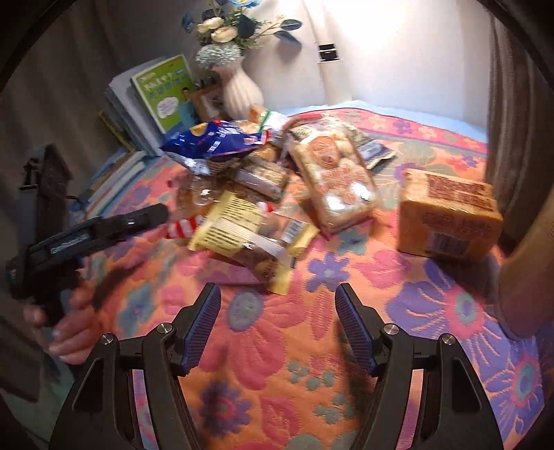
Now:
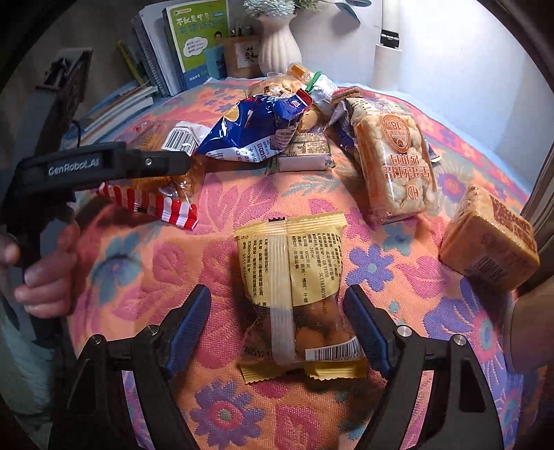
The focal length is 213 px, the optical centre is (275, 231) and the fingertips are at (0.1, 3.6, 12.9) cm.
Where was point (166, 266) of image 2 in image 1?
[173, 303]
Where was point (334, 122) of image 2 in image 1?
[286, 154]
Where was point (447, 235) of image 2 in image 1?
[398, 225]
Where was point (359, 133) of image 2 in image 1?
[297, 160]
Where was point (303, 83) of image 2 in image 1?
[257, 125]
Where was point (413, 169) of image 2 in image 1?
[346, 177]
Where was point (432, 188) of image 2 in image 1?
[373, 187]
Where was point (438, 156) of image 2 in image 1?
[392, 150]
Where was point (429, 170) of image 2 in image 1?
[366, 172]
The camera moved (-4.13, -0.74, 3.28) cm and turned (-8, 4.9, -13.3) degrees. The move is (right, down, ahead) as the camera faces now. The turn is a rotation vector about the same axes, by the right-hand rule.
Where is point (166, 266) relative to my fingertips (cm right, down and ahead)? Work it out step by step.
Match in image 1: (173, 303)
Lens distortion: too large to triangulate
Depth ≈ 13.5 cm
Right of the camera ≈ -7.7 cm
Down from the camera ≈ 2.5 cm
From the fingertips = (right, down, depth) - fingertips = (-7.7, 2.5, 13.5) - (0.1, 3.6, 12.9) = (-7.8, -1.1, 0.6) cm
Between the fingers? no
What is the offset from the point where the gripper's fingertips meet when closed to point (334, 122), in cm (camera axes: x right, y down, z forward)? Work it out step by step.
Match in image 1: (286, 154)
Lens distortion: too large to triangulate
Depth ≈ 18.8 cm
Right of the camera ≈ 5.9 cm
Down from the camera ≈ -11.0 cm
From the fingertips = (right, down, depth) - fingertips = (5.9, -11.0, 18.8) - (0.1, 3.6, 12.9) = (5.8, -14.6, 5.9) cm
Between the fingers? no
